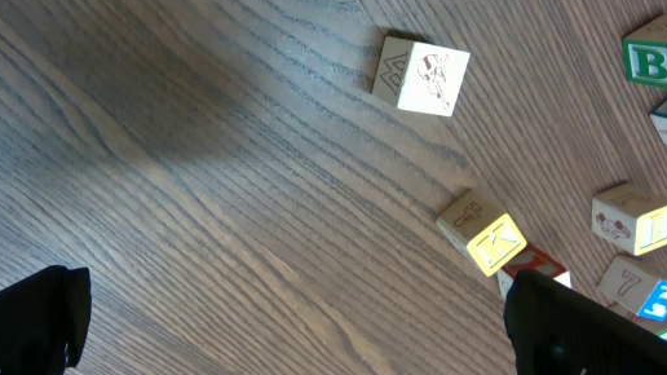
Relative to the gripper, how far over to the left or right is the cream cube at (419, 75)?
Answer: Right by 6.3 cm
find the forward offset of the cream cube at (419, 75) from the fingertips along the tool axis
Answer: Roughly 11.3 cm
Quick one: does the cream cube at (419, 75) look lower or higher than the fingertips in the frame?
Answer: Higher
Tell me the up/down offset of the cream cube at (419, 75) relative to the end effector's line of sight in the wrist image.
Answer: Up by 1.6 cm
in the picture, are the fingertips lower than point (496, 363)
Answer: No
